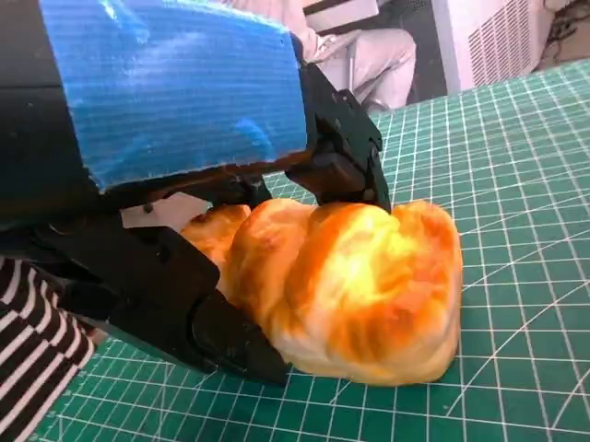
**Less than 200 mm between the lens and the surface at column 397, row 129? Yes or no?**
no

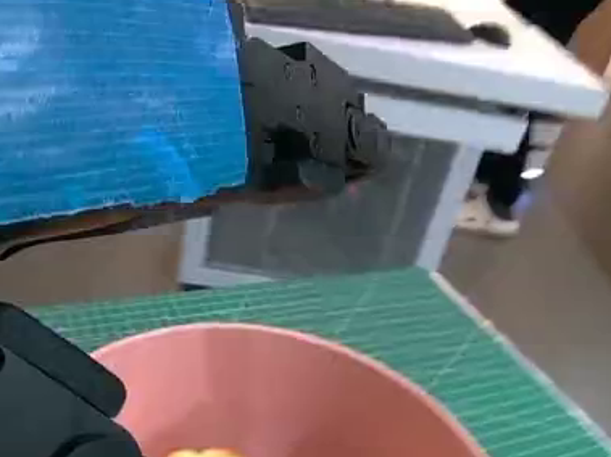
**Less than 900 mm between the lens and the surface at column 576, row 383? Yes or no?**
no

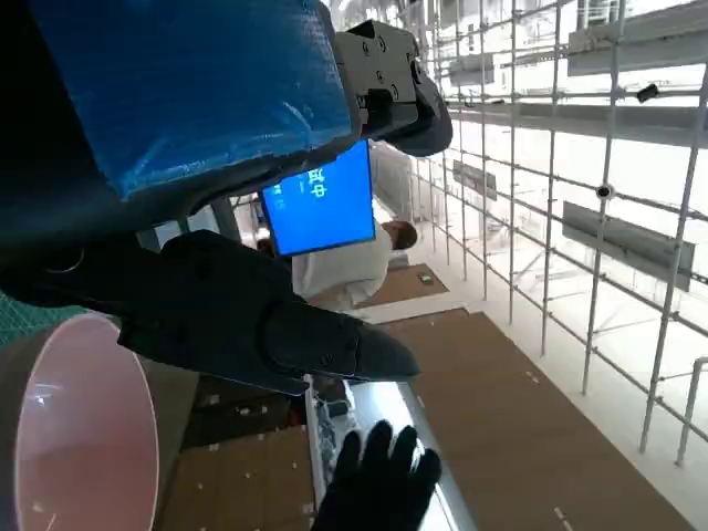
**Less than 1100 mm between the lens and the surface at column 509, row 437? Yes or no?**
no

